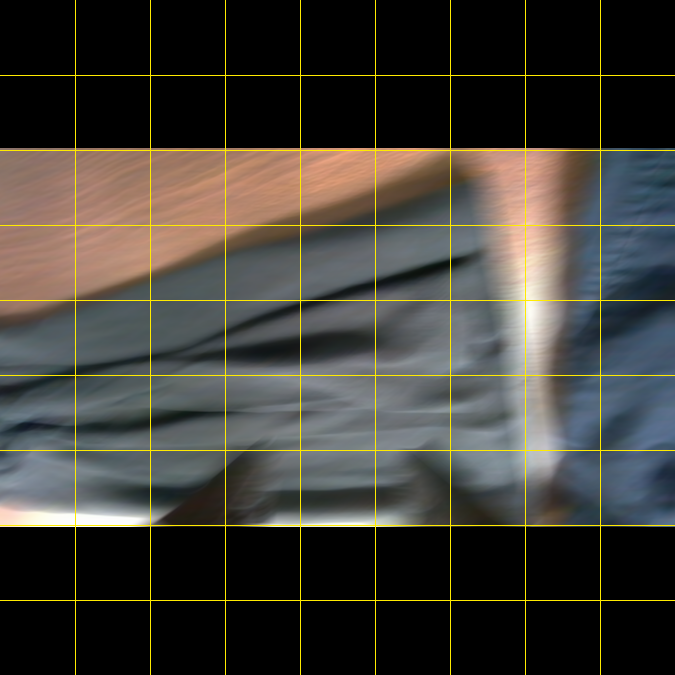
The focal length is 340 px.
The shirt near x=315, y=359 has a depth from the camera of 20.9 cm.
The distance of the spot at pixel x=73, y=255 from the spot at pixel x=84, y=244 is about 1.8 cm.
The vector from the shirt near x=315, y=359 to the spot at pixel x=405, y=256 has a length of 8.0 cm.
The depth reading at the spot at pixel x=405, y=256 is 17.7 cm.
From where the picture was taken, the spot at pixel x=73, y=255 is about 25.5 cm away.
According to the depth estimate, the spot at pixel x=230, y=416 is 26.4 cm from the camera.
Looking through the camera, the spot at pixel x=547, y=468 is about 21.0 cm away.
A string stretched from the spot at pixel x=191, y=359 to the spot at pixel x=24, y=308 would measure 17.9 cm.
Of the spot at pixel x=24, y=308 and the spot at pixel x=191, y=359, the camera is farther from the spot at pixel x=24, y=308.
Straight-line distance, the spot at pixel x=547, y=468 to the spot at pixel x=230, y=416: 22.0 cm.
